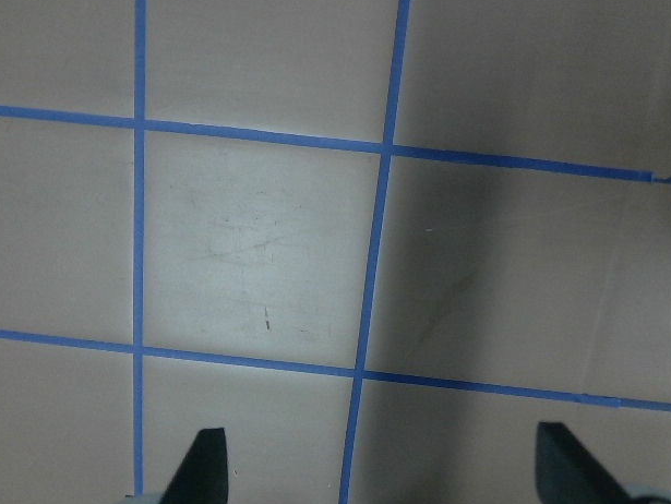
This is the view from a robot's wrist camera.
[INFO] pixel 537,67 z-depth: 46.0 centimeters.
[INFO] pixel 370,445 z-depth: 56.1 centimeters.
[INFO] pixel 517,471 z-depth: 56.1 centimeters.
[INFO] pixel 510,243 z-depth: 50.0 centimeters.
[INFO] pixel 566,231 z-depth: 49.5 centimeters.
